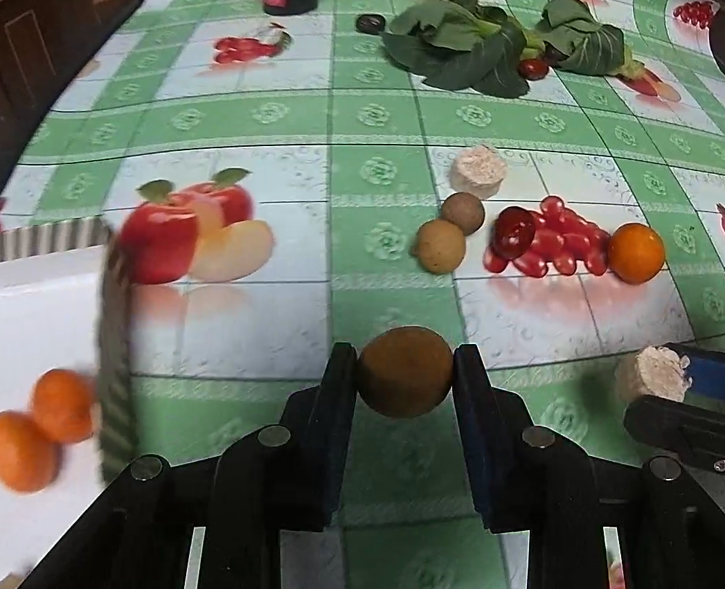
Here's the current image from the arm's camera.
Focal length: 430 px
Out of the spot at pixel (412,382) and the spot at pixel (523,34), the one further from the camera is the spot at pixel (523,34).
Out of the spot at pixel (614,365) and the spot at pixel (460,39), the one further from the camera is the spot at pixel (460,39).
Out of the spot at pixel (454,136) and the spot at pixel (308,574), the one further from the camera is the spot at pixel (454,136).
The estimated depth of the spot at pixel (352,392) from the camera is 0.107 m.
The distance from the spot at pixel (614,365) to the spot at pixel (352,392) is 0.138 m.
